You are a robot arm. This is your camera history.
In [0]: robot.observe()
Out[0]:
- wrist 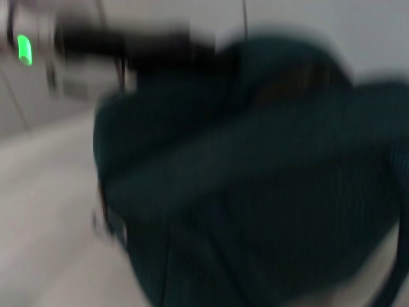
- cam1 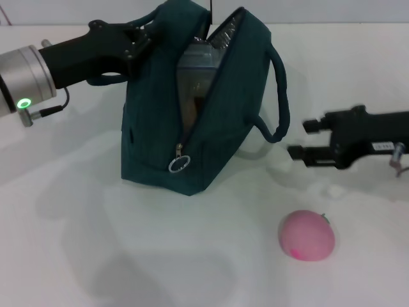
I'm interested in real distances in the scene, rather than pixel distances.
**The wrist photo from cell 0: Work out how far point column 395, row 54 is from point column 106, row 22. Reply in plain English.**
roughly 107.0 cm

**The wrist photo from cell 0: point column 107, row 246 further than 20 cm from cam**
yes

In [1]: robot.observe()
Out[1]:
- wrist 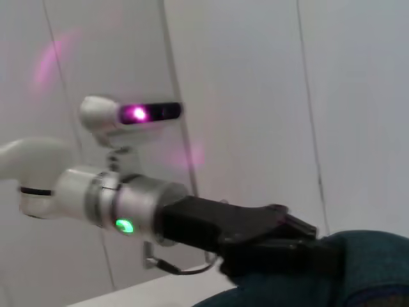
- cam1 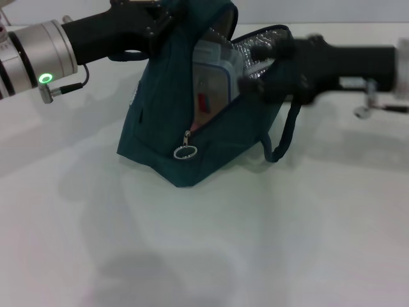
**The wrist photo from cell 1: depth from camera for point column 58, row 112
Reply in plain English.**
132.9 cm.

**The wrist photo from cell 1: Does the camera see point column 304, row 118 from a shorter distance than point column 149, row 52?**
yes

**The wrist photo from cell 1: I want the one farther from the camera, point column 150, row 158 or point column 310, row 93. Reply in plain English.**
Point column 150, row 158 lies farther out.

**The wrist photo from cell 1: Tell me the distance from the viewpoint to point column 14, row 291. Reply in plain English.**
Looks like 140.2 cm.

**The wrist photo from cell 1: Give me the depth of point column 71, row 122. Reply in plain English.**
Its depth is about 134.3 cm.

